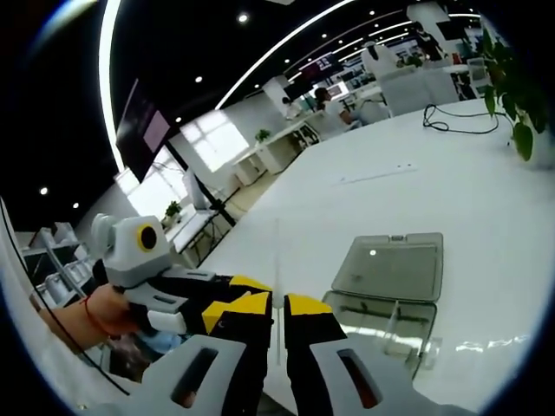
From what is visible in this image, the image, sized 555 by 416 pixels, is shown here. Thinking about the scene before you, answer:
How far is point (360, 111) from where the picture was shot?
2010 millimetres

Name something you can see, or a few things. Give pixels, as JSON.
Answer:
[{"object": "divider", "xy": [278, 260]}]

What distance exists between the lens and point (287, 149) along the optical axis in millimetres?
4139

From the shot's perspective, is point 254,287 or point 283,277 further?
point 283,277

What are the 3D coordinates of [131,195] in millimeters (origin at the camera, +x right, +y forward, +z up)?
(-3790, 3630, 427)

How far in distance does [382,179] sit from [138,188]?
5159mm

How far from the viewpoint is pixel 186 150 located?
450.6 centimetres

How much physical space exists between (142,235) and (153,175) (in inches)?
200.01

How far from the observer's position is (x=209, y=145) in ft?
15.940

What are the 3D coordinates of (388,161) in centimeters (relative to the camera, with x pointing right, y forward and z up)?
(34.8, 48.5, 15.8)

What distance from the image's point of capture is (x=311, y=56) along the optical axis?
4.107 m

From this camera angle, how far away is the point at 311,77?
6.958 feet

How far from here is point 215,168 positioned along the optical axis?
4947mm

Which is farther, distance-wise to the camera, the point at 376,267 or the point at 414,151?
the point at 414,151

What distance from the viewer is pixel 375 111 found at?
1.854 m

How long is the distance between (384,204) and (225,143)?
5.498 meters

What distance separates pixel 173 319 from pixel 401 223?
37.7 cm

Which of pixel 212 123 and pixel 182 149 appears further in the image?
pixel 212 123
